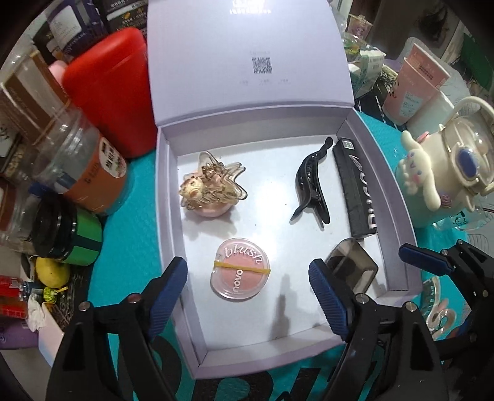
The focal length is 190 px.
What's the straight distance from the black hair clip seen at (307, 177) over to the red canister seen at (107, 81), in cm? 21.9
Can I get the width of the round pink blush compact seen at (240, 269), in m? 0.050
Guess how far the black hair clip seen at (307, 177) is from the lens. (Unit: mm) 182
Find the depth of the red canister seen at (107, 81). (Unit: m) 0.107
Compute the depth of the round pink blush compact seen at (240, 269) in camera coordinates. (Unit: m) 0.160
